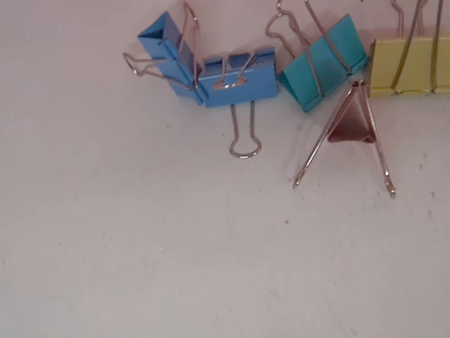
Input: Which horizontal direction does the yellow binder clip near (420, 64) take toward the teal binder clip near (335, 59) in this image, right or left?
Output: left
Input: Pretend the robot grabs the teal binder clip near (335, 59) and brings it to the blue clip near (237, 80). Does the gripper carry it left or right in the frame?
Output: left
